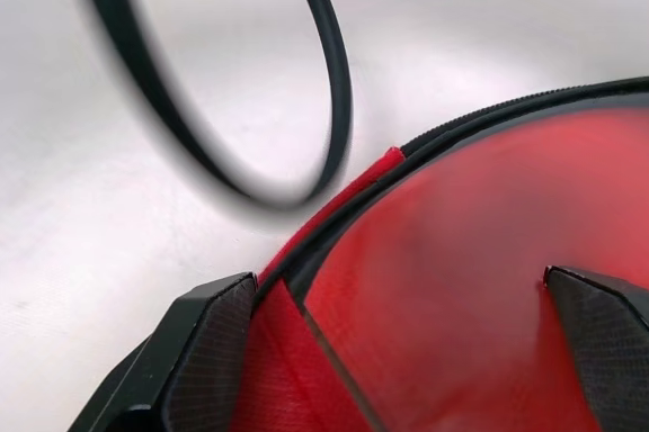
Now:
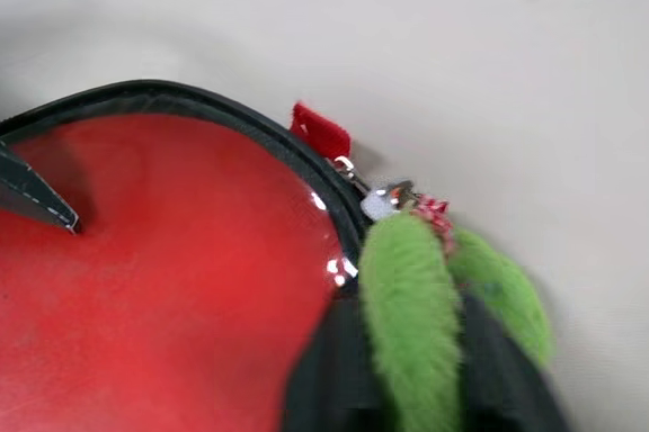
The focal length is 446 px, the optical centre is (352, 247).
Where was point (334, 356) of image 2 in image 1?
on the gripper
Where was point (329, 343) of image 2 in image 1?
on the gripper
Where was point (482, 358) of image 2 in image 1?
on the gripper
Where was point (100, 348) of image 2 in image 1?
out of view
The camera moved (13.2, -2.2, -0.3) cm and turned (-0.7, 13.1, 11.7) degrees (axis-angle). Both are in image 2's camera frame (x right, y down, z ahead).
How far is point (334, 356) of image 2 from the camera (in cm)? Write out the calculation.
Same point in image 1: it moves with the camera, so can't triangulate
Depth: about 6.6 cm
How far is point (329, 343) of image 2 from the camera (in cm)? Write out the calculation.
Same point in image 1: it moves with the camera, so can't triangulate
Depth: about 6.9 cm
